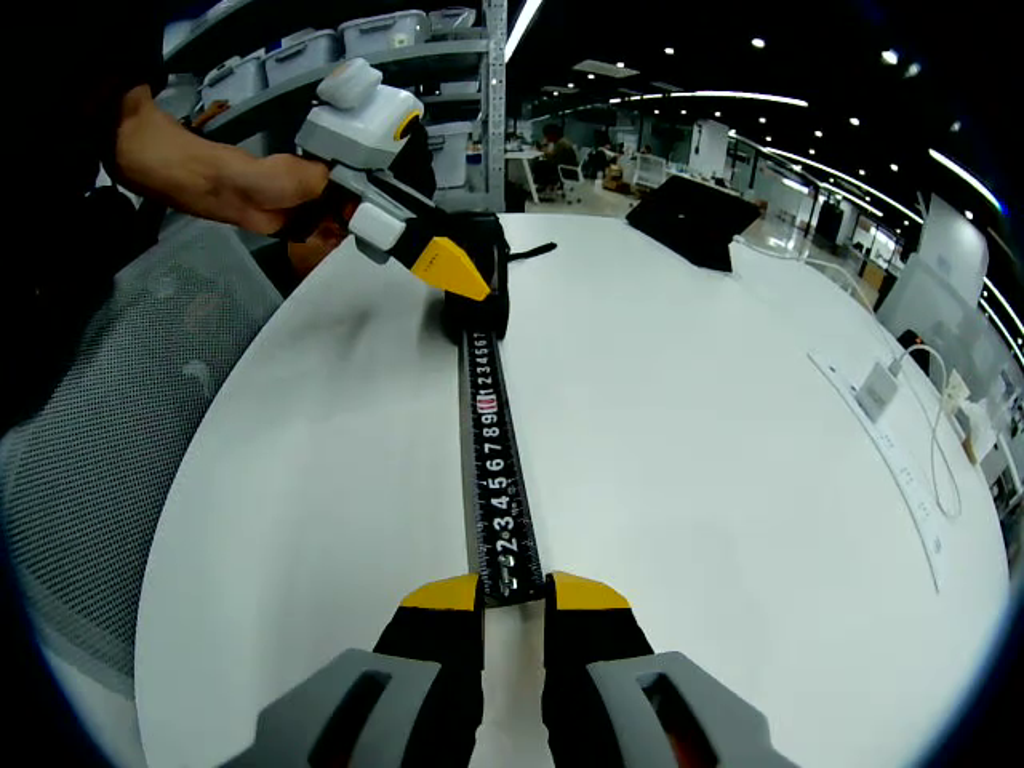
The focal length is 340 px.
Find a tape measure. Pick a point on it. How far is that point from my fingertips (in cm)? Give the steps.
Where the fingertips would meet: at (527, 562), depth ≈ 12.5 cm
Tape measure: at (506, 564), depth ≈ 11.3 cm
Ahead = object depth - fingertip depth = 11.3 - 12.5 = -1.2 cm
Right of the fingertips ≈ -0.8 cm
Down from the fingertips ≈ -0.5 cm
Distance = √(ahead² + right² + down²) = √((-1.2)² + (-0.8)² + (-0.5)²) = 1.5 cm
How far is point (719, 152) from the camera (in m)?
3.405
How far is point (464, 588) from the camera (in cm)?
8.9
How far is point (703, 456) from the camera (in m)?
0.177
